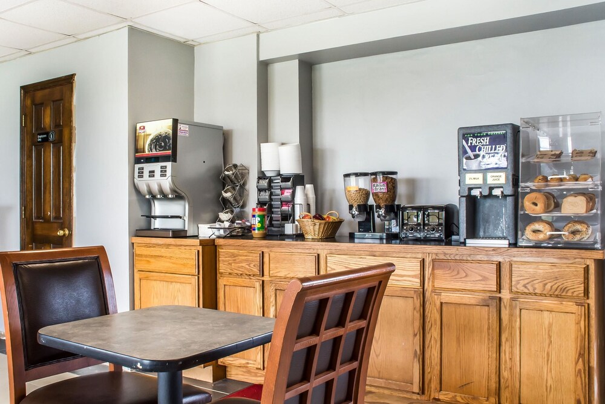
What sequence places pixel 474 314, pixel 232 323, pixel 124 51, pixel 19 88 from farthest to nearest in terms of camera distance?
pixel 19 88 → pixel 124 51 → pixel 474 314 → pixel 232 323

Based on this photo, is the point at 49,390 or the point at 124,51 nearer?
the point at 49,390

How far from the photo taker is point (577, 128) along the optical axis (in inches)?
126

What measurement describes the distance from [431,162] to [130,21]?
248 cm

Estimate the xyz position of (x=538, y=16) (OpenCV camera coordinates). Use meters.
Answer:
(1.44, -1.13, 3.39)

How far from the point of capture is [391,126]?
4215mm

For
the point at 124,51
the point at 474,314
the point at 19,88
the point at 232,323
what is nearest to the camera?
the point at 232,323

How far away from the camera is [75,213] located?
4.67 m

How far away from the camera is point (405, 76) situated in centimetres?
416

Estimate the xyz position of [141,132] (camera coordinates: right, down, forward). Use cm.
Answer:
(-124, -54, 429)

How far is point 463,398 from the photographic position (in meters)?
3.10

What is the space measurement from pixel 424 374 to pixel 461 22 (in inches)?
87.1

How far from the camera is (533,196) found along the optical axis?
3.07m

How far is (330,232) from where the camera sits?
3.86 m

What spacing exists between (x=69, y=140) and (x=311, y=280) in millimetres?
3994

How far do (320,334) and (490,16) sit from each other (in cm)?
279

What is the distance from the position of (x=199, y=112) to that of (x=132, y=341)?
3.38m

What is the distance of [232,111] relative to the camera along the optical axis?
465cm

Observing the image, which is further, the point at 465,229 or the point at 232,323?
the point at 465,229

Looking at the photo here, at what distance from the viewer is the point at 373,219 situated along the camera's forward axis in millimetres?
3939

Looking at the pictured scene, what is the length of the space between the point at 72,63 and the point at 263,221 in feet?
7.30

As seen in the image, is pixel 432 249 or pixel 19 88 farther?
pixel 19 88

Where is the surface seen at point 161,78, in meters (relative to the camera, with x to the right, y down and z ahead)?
(-1.16, -1.02, 4.57)
